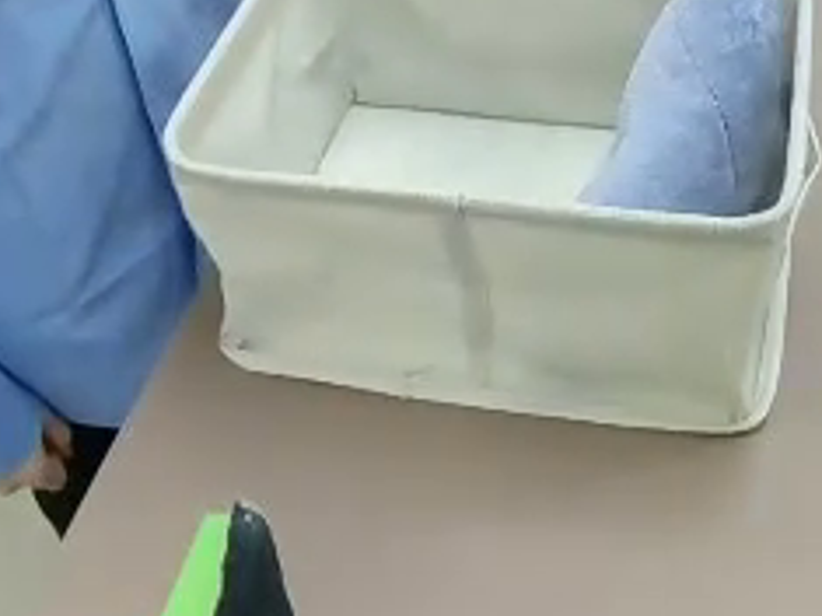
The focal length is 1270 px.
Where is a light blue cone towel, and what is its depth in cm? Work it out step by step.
Pixel: (708, 71)
Edge pixels: (656, 26), (790, 78)
Apparent size = √((790 - 656)² + (78 - 26)²) = 144 px
Real size ≈ 7.1 cm
Distance from the camera = focal length · real size / apparent size = 1270 · 7.1 / 144 = 62.6 cm
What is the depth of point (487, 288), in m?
0.550
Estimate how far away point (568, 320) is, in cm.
55.4
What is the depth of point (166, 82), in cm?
79.9
